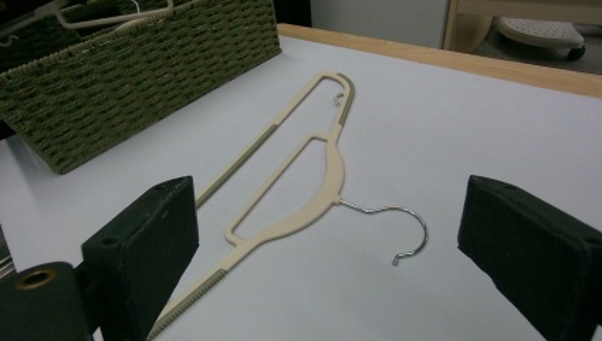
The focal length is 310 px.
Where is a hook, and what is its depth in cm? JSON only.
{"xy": [368, 210], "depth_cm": 25.8}
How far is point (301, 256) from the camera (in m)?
0.239
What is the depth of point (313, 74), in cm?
45.4
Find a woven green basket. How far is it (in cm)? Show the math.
Pixel: (84, 95)
Edge pixels: (122, 29), (162, 117)
Size in the image = √((162 − 122)² + (117 − 29)²) = 97 px
Real size ≈ 11.3 cm
Distance = focal length × real size ÷ size in the image = 310 × 11.3 ÷ 97 = 36.1 cm
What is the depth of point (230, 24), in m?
0.439
